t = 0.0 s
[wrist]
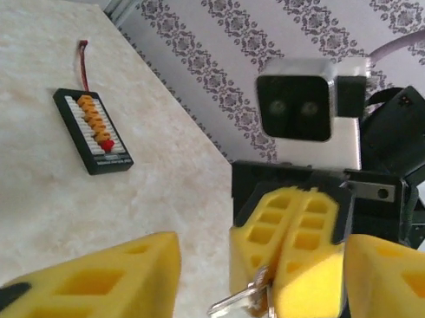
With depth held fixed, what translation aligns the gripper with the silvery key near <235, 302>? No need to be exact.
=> 1 cm left and 5 cm down to line up with the silvery key near <235, 302>.
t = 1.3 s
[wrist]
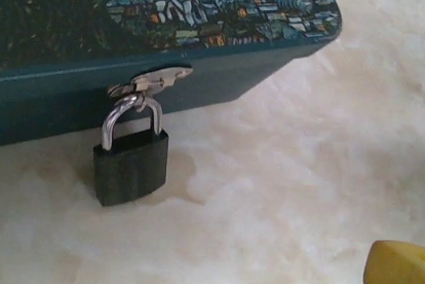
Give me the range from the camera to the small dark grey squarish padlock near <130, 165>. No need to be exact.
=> Somewhere near 16 cm.
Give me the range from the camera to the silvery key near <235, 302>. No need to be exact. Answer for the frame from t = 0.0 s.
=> Close to 13 cm.
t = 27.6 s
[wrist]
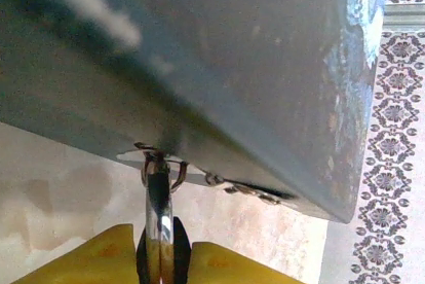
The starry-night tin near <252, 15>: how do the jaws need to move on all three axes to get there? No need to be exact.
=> Roughly 1 cm right, 6 cm up and 1 cm back.
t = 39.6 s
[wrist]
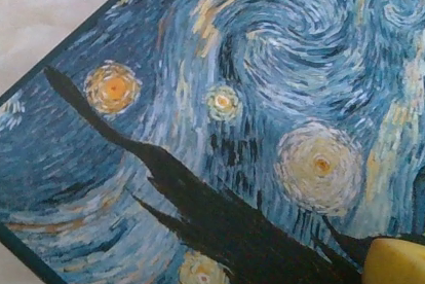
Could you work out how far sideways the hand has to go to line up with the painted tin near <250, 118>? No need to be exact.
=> Looks like 2 cm right.
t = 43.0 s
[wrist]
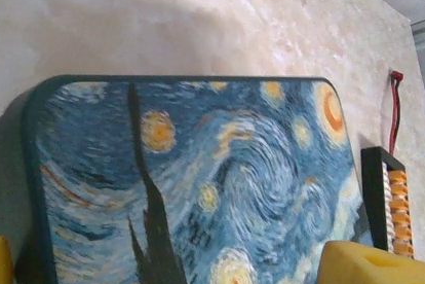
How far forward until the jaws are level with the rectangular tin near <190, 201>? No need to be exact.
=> 3 cm along the approach axis.
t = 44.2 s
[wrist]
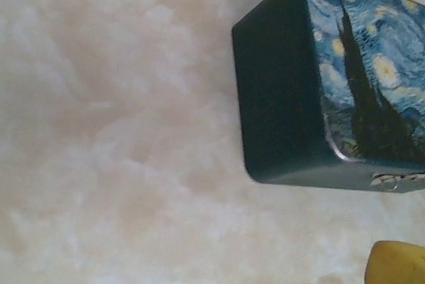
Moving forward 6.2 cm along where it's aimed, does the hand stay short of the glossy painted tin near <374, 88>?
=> Yes
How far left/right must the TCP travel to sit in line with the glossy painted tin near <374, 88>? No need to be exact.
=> That's 12 cm right.
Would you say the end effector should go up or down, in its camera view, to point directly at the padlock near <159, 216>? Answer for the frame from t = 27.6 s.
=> Up, in the camera frame.
